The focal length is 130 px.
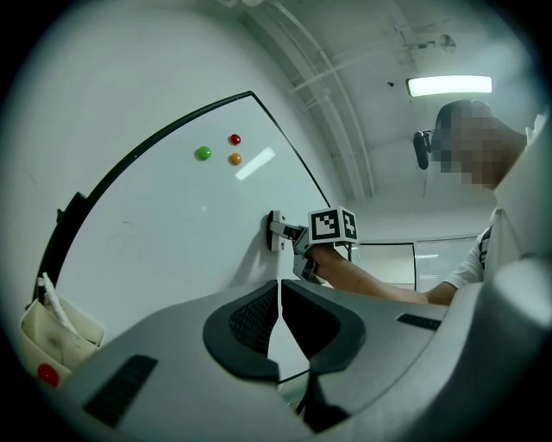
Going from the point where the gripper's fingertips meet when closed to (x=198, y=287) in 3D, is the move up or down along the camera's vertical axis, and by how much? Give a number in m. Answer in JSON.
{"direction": "down", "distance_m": 0.082}

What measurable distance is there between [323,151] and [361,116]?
0.834 m

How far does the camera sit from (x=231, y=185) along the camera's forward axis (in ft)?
0.974

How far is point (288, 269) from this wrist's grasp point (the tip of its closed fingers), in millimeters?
325

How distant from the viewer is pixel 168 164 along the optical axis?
19.7 cm

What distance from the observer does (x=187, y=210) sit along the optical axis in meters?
0.222

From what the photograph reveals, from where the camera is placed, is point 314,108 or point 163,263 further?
point 314,108

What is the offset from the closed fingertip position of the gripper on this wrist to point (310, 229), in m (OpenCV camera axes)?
(0.053, -0.035, 0.131)

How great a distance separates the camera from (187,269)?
20.9 centimetres

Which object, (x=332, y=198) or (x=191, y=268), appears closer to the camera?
(x=191, y=268)

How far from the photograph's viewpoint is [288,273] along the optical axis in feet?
1.352

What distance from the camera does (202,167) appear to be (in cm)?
24.7

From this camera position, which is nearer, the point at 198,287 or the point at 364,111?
the point at 198,287

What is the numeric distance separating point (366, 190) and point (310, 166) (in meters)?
1.791

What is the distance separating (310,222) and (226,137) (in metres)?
0.296

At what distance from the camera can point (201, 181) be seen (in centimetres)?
24.5

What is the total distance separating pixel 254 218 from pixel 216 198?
107 millimetres

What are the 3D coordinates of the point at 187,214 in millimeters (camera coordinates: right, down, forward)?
(-173, -10, 221)

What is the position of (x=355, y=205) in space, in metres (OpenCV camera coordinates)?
(1.699, -0.315, 2.580)

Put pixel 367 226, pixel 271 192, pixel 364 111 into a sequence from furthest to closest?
pixel 367 226 > pixel 364 111 > pixel 271 192

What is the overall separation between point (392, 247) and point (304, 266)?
8.125 feet

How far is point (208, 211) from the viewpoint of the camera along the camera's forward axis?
252mm

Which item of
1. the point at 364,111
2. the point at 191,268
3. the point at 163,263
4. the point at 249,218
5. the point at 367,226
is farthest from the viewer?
the point at 367,226

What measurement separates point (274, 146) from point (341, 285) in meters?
0.458

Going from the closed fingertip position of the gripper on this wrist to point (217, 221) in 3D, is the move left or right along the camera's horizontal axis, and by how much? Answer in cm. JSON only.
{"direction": "left", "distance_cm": 13.7}

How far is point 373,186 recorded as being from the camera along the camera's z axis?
236.9cm

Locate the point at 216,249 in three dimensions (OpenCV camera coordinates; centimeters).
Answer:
(-13.0, 6.2, 25.6)
